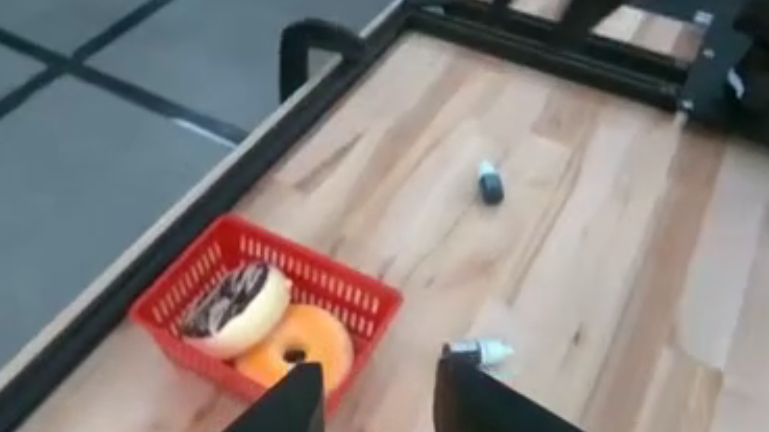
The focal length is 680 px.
Operator: Fingertips to the orange donut @ <309, 337>, what's the distance?
Robot: Roughly 36.5 centimeters.
Operator: Does the TCP fall short of the red basket @ <359, 301> after 84 centimeters along its heading? Yes or no?
Robot: No.
